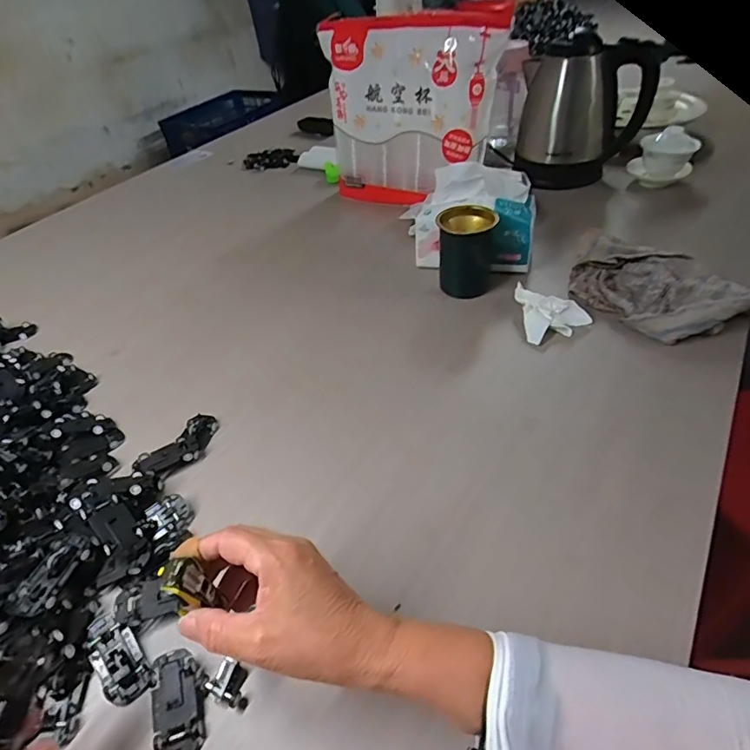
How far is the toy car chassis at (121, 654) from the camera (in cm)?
36.6
